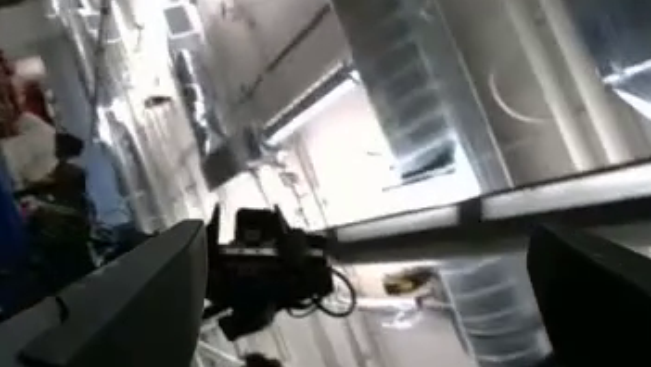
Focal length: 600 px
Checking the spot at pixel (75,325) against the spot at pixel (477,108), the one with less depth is the spot at pixel (75,325).
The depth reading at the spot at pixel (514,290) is 2.36 metres.
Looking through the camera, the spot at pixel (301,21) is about 3.66 metres away.
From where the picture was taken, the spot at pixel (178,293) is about 0.09 metres away.
